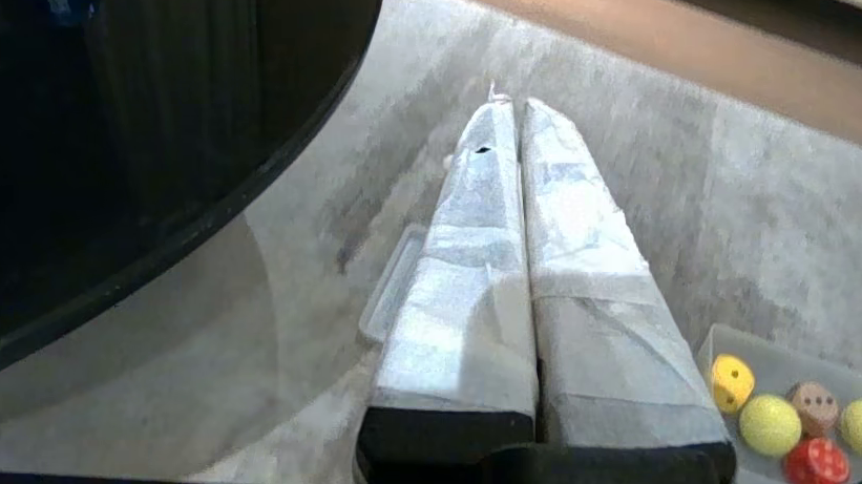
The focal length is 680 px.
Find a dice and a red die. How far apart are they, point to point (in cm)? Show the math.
Dice: at (812, 399), depth ≈ 81.3 cm
Red die: at (816, 467), depth ≈ 75.2 cm
Offset across the image ≈ 6.1 cm
Depth offset = 81.3 - 75.2 = 6.1 cm
Total distance = sqrt(offset across the image^2 + depth offset^2) = sqrt(6.1^2 + 6.1^2) = 8.6 cm
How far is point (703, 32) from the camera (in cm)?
149.1
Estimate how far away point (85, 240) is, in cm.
35.7
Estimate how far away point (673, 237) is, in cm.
103.0
